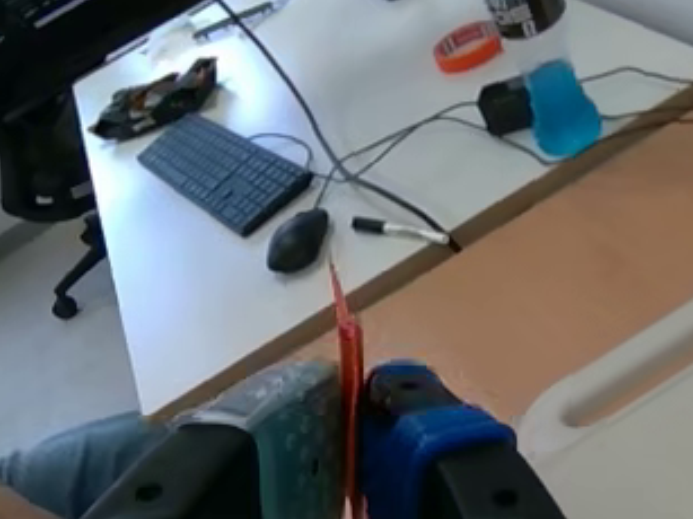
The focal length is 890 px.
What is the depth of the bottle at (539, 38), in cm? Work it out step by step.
True size ≈ 5.7 cm
Opposite edges: (508, 50), (565, 29)
Size in pixels = √((565 − 508)² + (50 − 29)²) = 61 px
Depth = focal length × true size / size in pixels = 890 × 5.7 / 61 = 83.2 cm
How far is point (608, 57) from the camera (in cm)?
100.5
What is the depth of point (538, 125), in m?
0.91
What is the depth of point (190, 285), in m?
1.01
